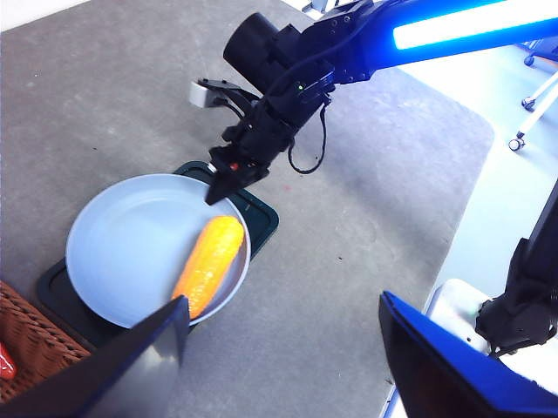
Someone who gets it wrong says the corn is on which side of the gripper in the camera view, right or left? right
If the dark-brown wicker basket seen at [41, 350] were pushed directly away from the centre of the photo, which way would it move in the image, left or right? left
If the camera had to face away from the dark-brown wicker basket seen at [41, 350], which way would it rotate, left or right? right
